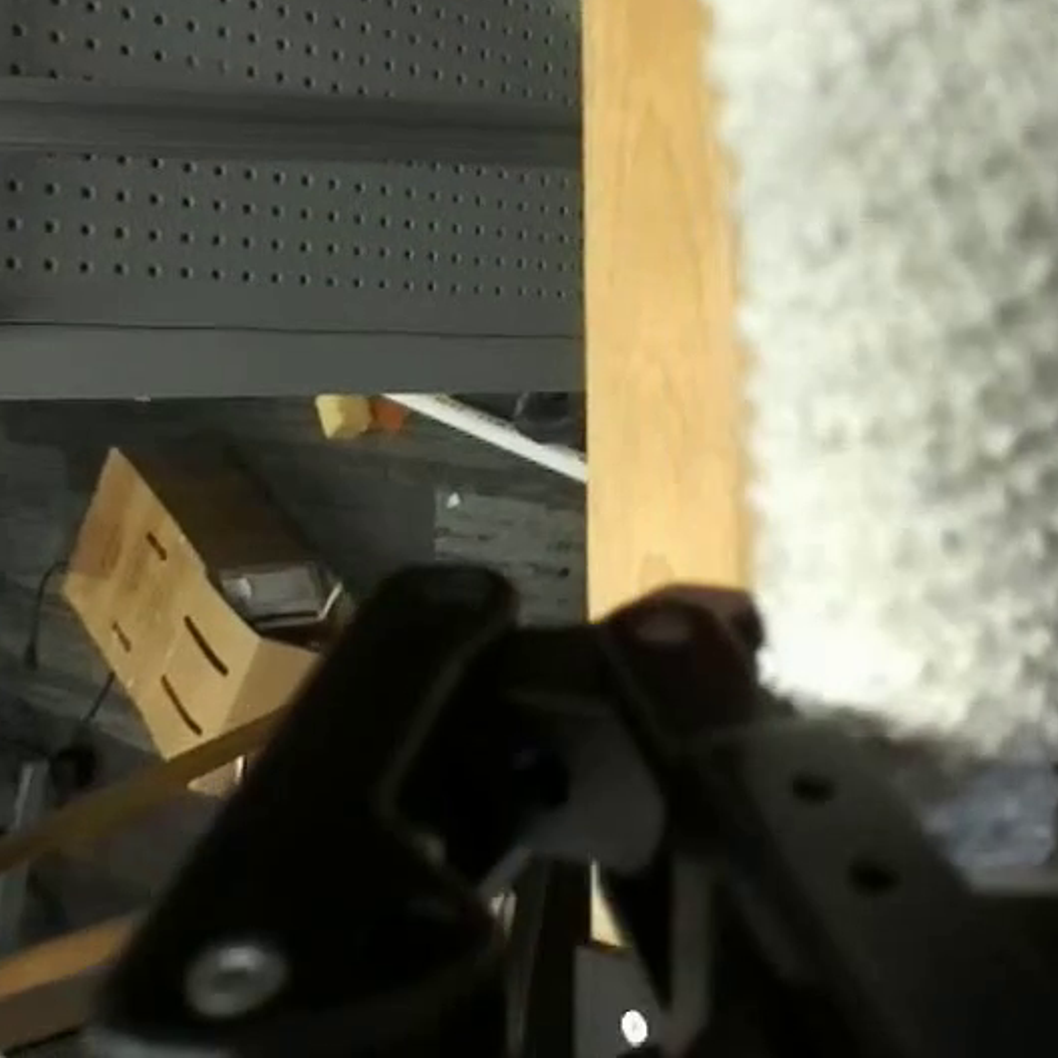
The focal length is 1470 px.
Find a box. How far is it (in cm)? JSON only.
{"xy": [187, 563], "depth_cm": 214.6}
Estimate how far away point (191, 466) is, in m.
2.343
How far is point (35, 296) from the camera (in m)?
1.005
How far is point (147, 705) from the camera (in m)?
2.214
